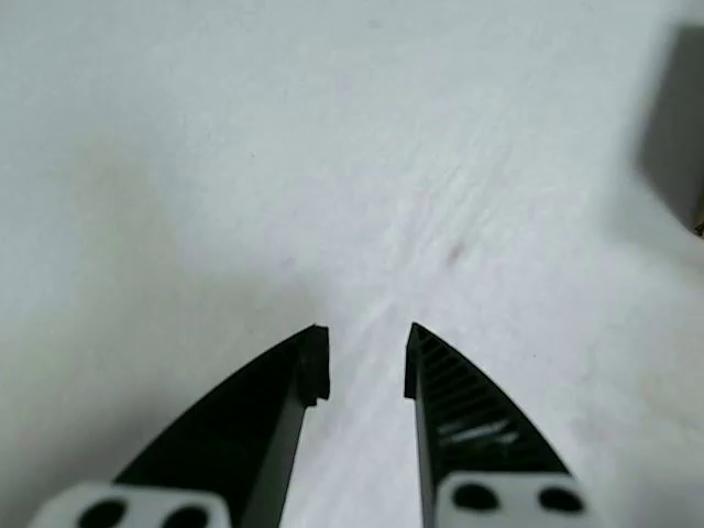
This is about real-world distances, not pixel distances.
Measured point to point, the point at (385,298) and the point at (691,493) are 0.122 m apart.
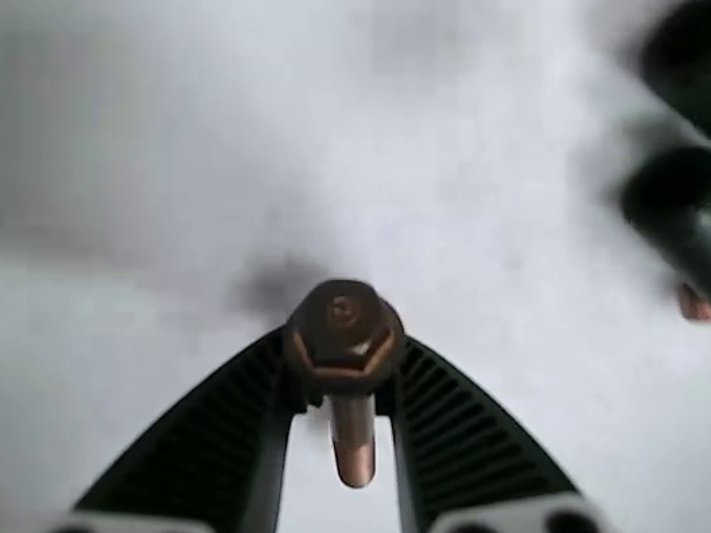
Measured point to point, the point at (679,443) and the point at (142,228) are 0.163 m apart.
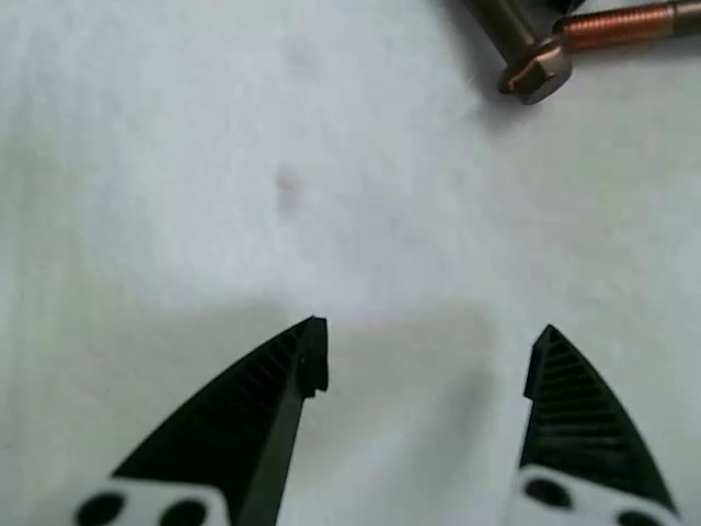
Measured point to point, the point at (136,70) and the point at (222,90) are 0.029 m apart.
